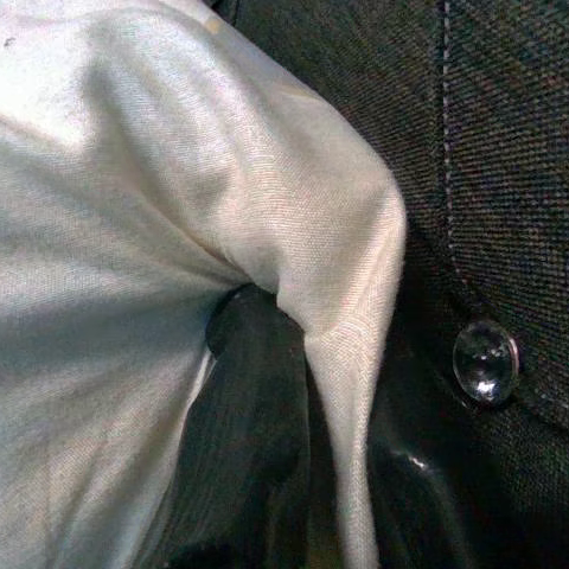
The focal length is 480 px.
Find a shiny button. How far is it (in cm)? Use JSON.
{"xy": [485, 359], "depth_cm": 7.6}
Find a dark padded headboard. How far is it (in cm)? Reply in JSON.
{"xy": [557, 154], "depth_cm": 6.2}
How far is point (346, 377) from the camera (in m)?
0.066
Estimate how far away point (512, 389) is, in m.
0.074
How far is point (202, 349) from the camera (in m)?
0.088
